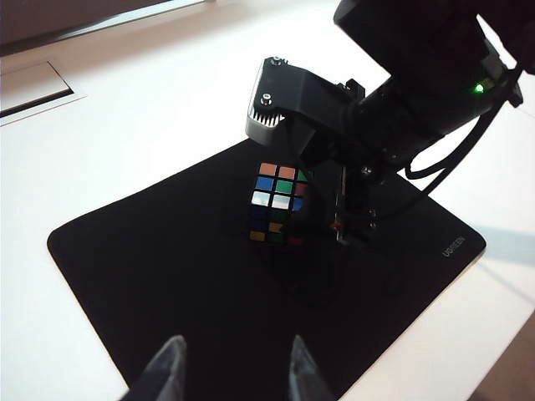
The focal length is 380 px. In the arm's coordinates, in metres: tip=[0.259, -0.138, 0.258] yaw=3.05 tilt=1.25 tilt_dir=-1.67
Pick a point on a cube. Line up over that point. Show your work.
Cube: at (276, 205)
Going straight down, the gripper lands: below the image
Error right in the image ≈ 0.013 m
Error up in the image ≈ 0.199 m
Image right, in the arm's axes = (cos(yaw), sin(yaw)) = (cos(3.05), sin(3.05)) = (-0.996, 0.091)
Image up, in the arm's axes = (-sin(yaw), cos(yaw)) = (-0.091, -0.996)
Move = error right × image right + error up × image up = 0.013 × (-0.996, 0.091) + 0.199 × (-0.091, -0.996) = (-0.031, -0.197) m
Goal = tip + move = (0.259, -0.138) + (-0.031, -0.197) = (0.228, -0.335) m
Distance to move = √((-0.031)² + (-0.197)²) = 0.199 m
Lined up before the move (within 0.02 m)? 0.199 ≥ 0.02, so no
